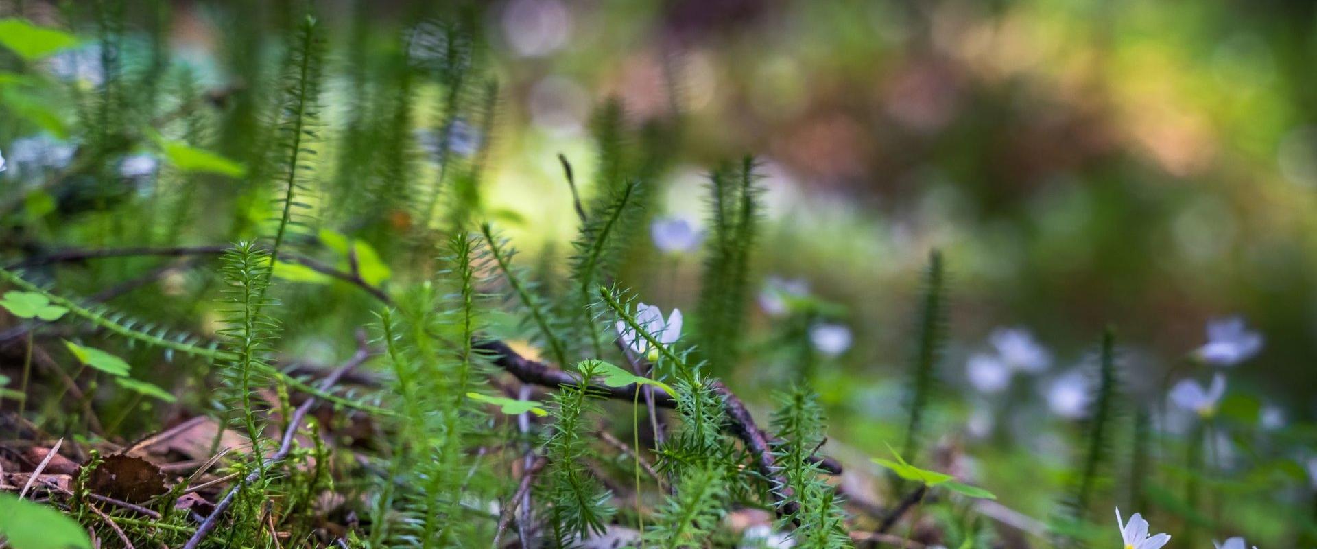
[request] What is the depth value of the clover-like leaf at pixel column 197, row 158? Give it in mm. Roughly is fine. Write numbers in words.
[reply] three hundred thirty-two millimetres
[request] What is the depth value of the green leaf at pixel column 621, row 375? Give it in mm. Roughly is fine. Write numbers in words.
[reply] two hundred forty-four millimetres
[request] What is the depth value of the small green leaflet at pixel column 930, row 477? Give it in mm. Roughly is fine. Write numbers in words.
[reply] two hundred fifty-seven millimetres
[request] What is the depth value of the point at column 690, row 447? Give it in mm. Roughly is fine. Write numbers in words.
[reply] two hundred forty-nine millimetres
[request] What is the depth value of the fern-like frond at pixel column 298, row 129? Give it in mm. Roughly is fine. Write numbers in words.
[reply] two hundred eighty-eight millimetres
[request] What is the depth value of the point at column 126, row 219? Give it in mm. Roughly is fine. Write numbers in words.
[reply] three hundred eighty millimetres
